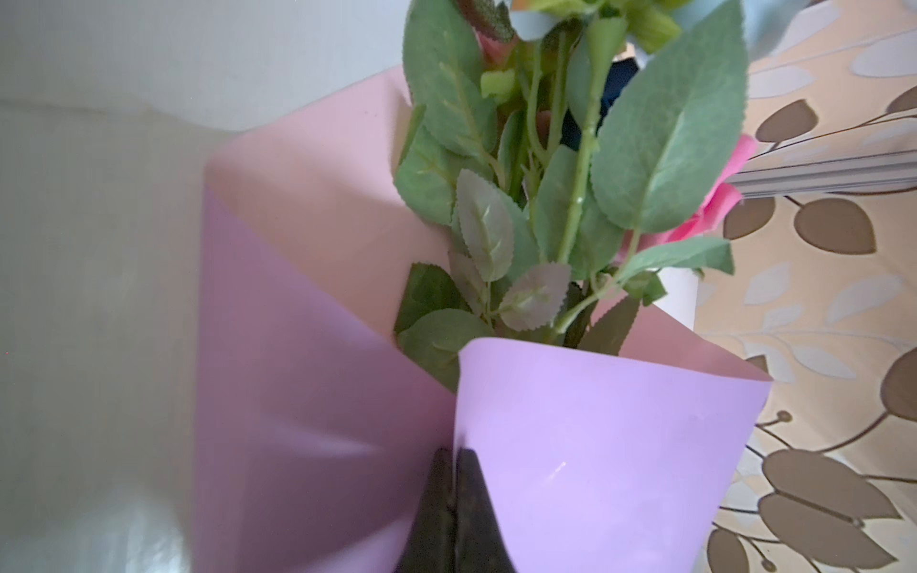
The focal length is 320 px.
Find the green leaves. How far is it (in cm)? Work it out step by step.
Pixel: (645, 148)
Opposite edges: (629, 84), (735, 147)
Size in the image = sqrt((735 - 629)**2 + (147 - 84)**2) = 123 px
True size ~ 3.3 cm
Depth = focal length * true size / size in the image = 320 * 3.3 / 123 = 8.6 cm
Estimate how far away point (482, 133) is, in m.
0.126
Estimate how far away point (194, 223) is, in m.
0.079
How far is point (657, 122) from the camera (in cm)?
9.0
